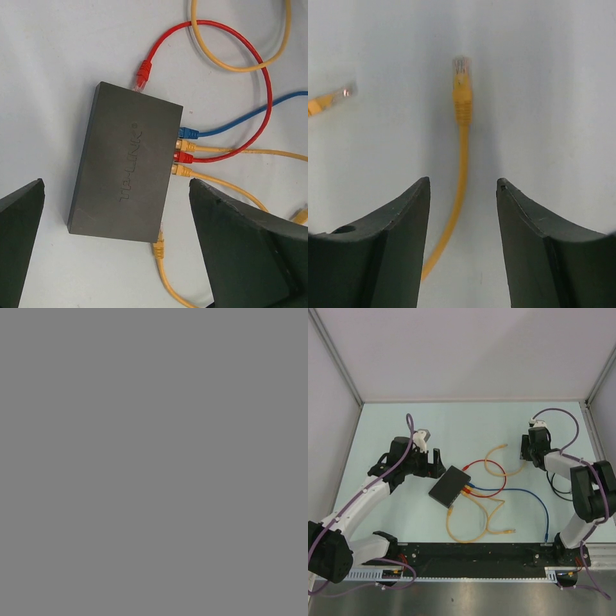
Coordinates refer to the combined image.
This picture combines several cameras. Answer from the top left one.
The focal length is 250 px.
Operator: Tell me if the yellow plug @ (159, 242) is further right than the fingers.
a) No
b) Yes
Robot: b)
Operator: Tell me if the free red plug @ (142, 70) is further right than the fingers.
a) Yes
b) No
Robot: a)
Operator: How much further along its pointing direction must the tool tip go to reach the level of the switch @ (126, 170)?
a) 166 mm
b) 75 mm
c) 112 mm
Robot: b)
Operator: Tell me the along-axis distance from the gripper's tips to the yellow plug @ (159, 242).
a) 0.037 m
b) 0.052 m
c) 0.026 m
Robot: c)
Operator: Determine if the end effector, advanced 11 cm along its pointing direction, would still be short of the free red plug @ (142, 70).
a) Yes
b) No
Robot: a)
